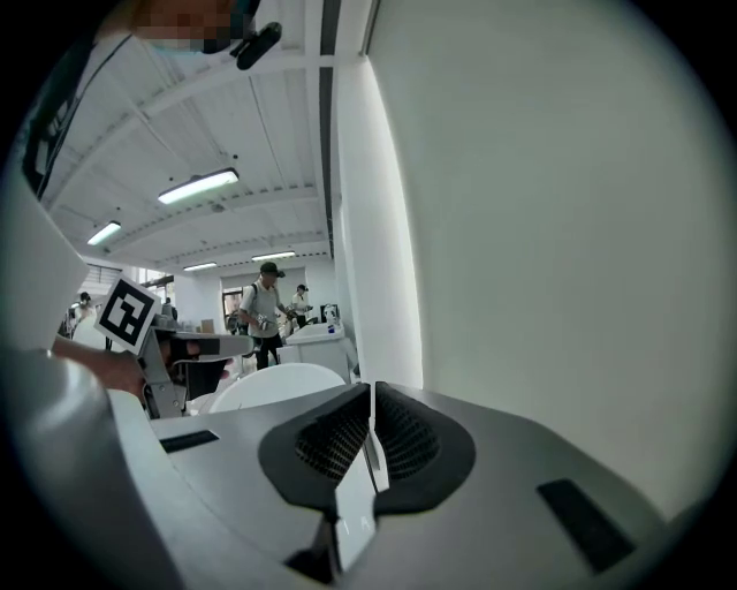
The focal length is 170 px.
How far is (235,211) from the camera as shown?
6.949 feet

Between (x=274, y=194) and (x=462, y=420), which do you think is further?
(x=274, y=194)

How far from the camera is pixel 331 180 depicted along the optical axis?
205.6cm

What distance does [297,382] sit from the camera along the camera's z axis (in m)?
1.03

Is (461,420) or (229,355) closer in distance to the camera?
(461,420)

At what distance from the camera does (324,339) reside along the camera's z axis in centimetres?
155.4

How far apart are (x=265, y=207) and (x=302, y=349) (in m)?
2.35

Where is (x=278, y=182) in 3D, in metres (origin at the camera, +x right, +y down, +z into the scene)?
(-1.304, -1.570, 2.045)

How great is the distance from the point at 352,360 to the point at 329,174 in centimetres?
224.6

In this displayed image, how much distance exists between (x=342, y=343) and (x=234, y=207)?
2537 mm

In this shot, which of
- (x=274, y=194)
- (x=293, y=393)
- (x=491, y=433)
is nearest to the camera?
(x=491, y=433)

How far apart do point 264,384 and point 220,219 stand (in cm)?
298.3

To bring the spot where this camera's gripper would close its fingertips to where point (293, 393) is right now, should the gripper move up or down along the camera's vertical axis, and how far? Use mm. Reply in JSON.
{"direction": "down", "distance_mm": 583}

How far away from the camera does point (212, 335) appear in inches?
6.07

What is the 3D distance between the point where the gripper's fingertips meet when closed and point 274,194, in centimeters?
295.1

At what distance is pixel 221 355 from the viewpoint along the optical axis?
159 millimetres

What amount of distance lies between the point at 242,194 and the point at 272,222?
0.88m

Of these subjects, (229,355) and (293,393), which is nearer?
(229,355)

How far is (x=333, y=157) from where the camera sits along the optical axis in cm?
165.1

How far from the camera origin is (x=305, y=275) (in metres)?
4.18

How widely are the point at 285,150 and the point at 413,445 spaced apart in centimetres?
249.5

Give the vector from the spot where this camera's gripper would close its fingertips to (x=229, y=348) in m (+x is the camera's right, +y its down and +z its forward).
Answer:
(-0.161, 0.012, 0.063)

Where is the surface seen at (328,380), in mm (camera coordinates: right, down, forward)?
(-265, 552, 1022)

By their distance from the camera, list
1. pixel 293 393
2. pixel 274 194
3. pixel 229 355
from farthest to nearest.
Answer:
pixel 274 194
pixel 293 393
pixel 229 355

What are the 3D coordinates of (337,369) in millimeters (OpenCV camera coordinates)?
(-319, 741, 1613)

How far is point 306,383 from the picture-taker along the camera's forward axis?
1022 mm

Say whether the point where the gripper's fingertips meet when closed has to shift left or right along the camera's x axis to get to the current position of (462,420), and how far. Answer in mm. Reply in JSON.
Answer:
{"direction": "right", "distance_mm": 44}
